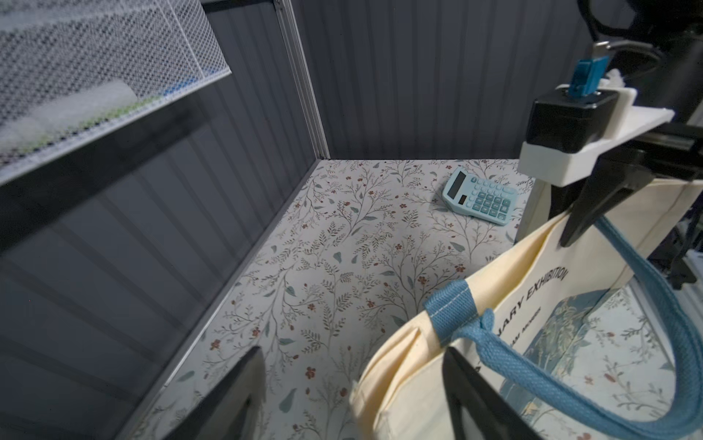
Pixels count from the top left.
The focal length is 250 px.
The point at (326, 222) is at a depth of 631 mm.
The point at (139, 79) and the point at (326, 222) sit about 420 mm from each other.
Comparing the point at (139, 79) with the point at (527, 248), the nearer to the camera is the point at (527, 248).
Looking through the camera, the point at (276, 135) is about 694 mm away.
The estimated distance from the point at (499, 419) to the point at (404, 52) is 748 mm.
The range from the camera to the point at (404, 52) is 648 mm.
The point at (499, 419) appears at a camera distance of 62 mm.
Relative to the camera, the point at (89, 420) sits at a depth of 354 mm.
